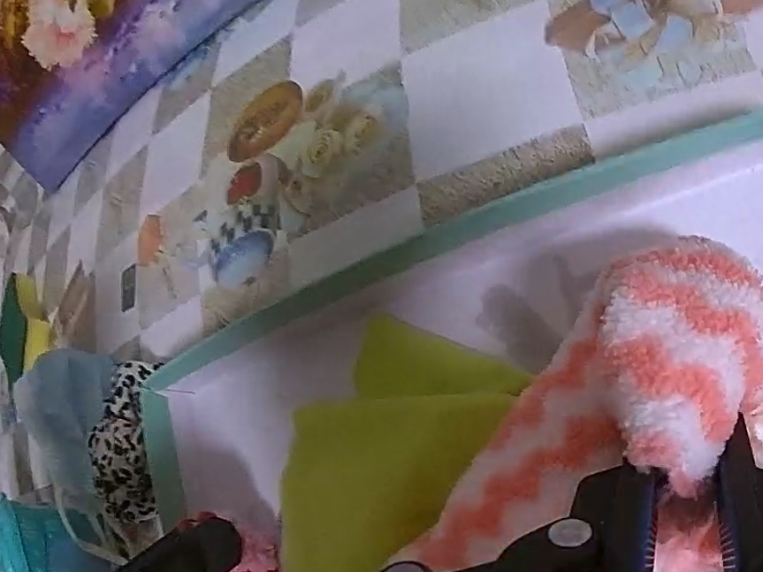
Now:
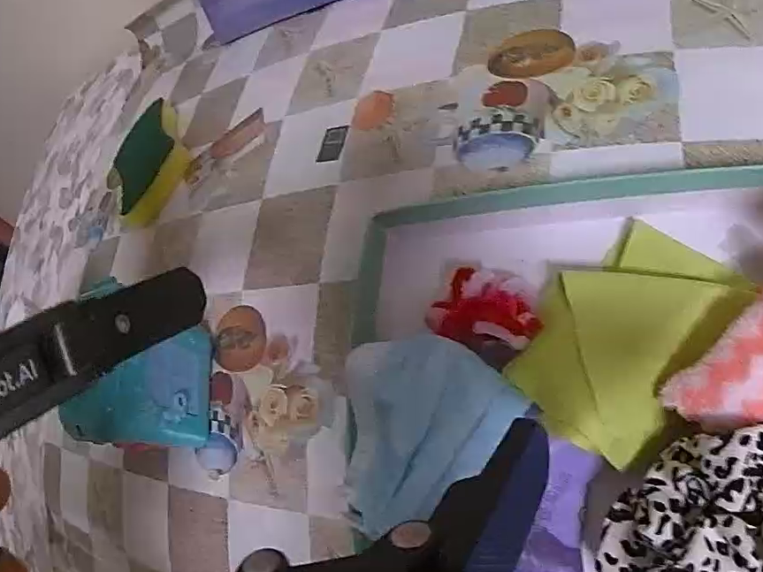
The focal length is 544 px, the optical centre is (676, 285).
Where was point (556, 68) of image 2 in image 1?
[285, 131]
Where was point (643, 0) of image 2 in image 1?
[371, 5]
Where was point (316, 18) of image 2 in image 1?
[108, 141]
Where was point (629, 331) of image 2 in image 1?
[362, 495]
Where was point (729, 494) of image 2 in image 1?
out of view
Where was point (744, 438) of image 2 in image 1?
out of view
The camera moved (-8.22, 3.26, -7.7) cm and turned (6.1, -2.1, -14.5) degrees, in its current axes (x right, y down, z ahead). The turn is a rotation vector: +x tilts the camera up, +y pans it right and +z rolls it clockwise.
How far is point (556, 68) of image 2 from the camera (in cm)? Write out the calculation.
Match in image 1: (285, 131)
Lens distortion: too large to triangulate
Estimated depth ≈ 28.5 cm
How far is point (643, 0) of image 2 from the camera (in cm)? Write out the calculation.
Match in image 1: (371, 5)
Lens distortion: too large to triangulate
Estimated depth ≈ 30.2 cm
